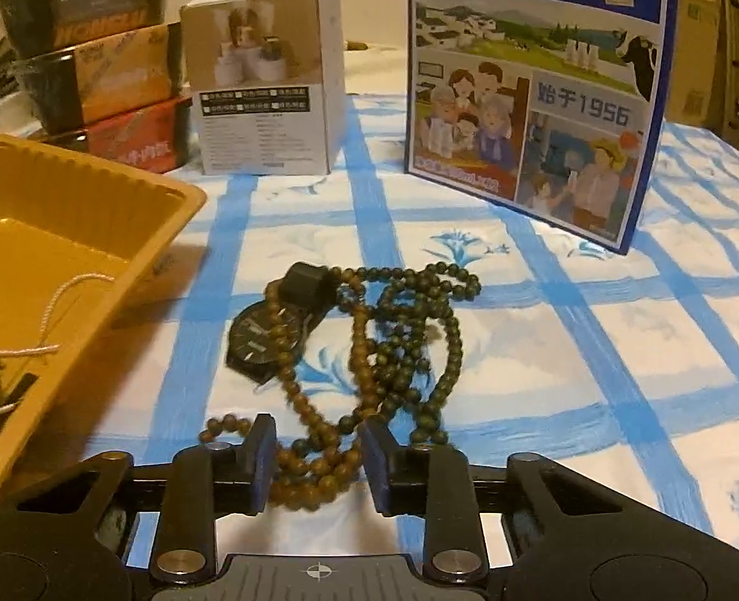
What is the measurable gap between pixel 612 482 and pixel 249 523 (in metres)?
0.16

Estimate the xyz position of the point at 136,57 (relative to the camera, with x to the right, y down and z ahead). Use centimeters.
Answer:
(-22.6, -24.7, 38.1)

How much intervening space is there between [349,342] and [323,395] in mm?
40

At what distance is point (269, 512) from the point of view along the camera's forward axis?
6.95 inches

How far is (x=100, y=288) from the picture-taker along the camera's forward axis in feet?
0.95

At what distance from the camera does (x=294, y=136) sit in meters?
0.42

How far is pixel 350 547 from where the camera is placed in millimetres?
165

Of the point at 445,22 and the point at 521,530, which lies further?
the point at 445,22

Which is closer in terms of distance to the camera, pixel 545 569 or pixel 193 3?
pixel 545 569

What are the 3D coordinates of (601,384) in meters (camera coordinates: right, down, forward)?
(0.129, 0.045, 0.234)

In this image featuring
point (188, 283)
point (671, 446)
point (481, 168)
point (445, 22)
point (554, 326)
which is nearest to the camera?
point (671, 446)

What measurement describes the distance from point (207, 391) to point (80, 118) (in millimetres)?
339

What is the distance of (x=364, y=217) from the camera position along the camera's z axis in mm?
376

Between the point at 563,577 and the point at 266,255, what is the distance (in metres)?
0.30

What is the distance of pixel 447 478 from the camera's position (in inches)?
3.25

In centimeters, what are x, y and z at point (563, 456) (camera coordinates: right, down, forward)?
(9.2, 7.1, 19.8)

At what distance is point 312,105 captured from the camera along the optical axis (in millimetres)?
405

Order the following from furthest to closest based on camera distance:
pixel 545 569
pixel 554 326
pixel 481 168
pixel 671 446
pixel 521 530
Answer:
1. pixel 481 168
2. pixel 554 326
3. pixel 671 446
4. pixel 521 530
5. pixel 545 569

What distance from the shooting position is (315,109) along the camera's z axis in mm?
407

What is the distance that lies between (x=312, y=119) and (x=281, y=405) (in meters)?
0.29

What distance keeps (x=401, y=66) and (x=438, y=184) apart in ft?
2.03

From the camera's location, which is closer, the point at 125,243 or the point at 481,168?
the point at 125,243

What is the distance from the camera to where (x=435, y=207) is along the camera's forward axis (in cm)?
39.2
